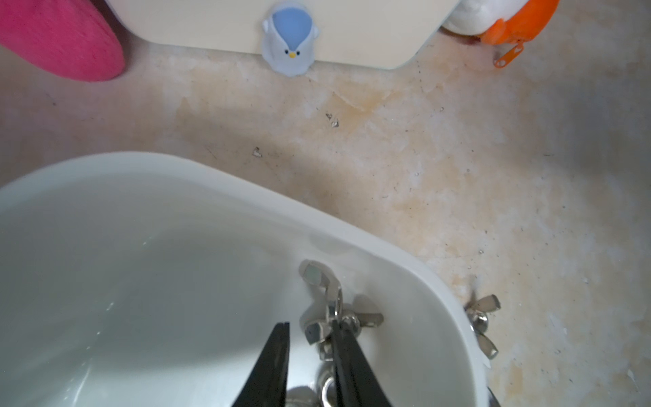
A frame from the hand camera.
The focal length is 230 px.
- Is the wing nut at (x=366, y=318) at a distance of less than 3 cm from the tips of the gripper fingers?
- nope
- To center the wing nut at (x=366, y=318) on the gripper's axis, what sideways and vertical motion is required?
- right: 2.7 cm / down: 2.2 cm
